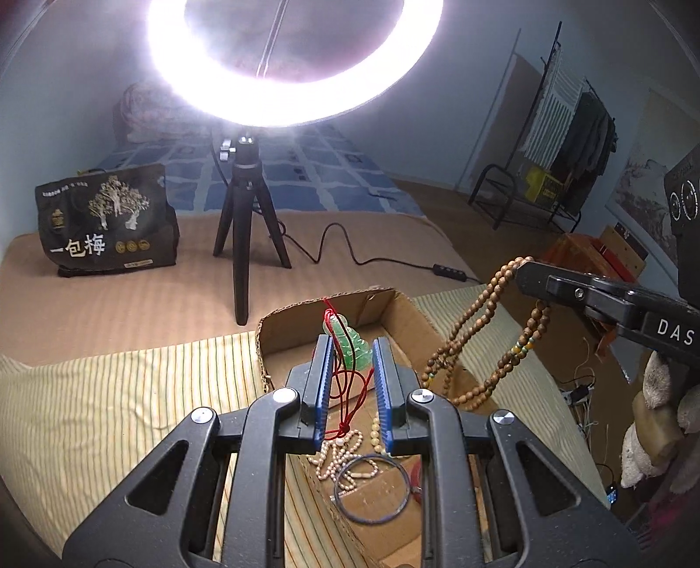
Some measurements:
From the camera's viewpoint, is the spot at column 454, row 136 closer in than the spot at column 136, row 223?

No.

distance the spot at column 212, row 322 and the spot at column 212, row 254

Around 5.1 inches.

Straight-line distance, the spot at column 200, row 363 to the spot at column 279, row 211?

It's about 13.8 inches.

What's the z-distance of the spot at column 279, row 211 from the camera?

About 20.1 inches from the camera.

